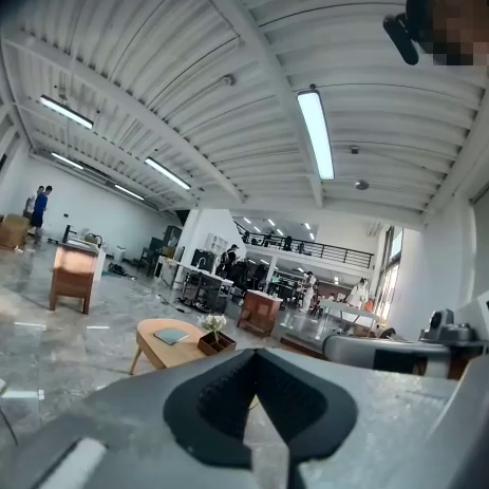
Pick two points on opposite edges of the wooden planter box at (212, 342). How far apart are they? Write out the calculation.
Actual size ≈ 22.8 cm
Edges: (197, 346), (232, 339)
Size in pixels = √((232 - 197)² + (346 - 339)²) = 36 px
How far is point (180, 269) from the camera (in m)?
4.44
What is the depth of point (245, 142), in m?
2.01
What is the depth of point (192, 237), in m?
4.52
